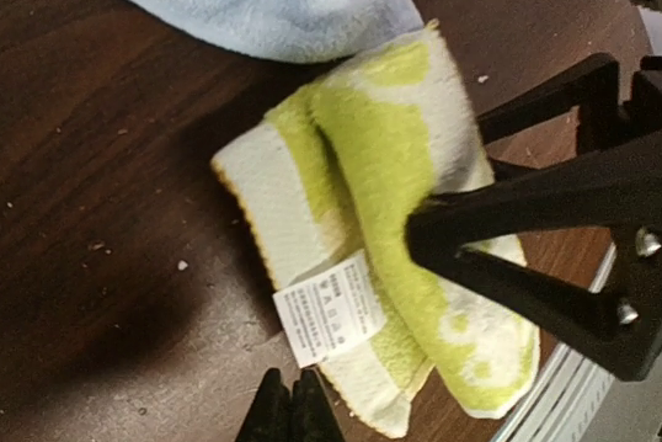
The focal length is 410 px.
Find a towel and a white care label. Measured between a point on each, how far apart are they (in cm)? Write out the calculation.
Towel: at (342, 160), depth ~ 11.7 cm
White care label: at (331, 310), depth ~ 12.4 cm
Gap across the image ~ 4.7 cm
Depth gap = 12.4 - 11.7 = 0.7 cm
Straight-line distance = sqrt(gap across the image**2 + depth gap**2) = sqrt(4.7**2 + 0.7**2) = 4.8 cm
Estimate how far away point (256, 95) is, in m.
0.140
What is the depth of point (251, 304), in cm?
13.6
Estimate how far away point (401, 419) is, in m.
0.138
